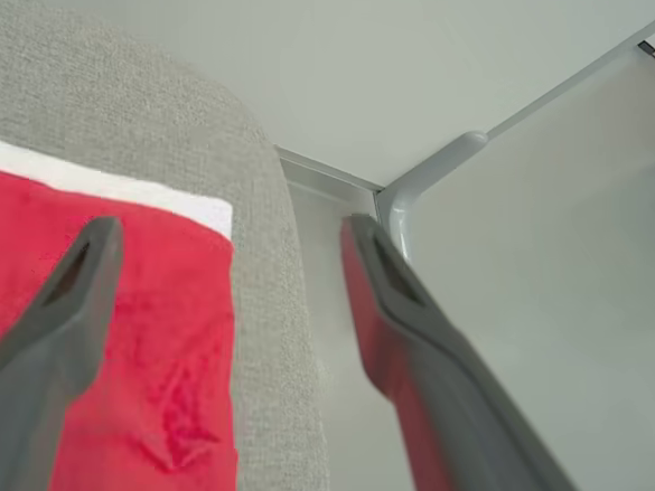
If I'm looking through this camera, how far away is the spot at pixel x=214, y=112?

That's 30.5 cm.

Is the spot at pixel x=330, y=143 out past 140 cm from the camera? (yes/no)

no

Which one is more distant from the lens: the spot at pixel x=412, y=151 or the spot at pixel x=141, y=154?

Probably the spot at pixel x=412, y=151.

Depth to the spot at pixel x=325, y=15, please.

I'd estimate 59.8 cm.

Is the distance from the camera to the spot at pixel x=192, y=318 greater than the distance to the spot at pixel x=495, y=17? (yes/no)

no

What's the 3D distance the spot at pixel x=192, y=318 to the spot at pixel x=330, y=143?

roughly 63.2 cm

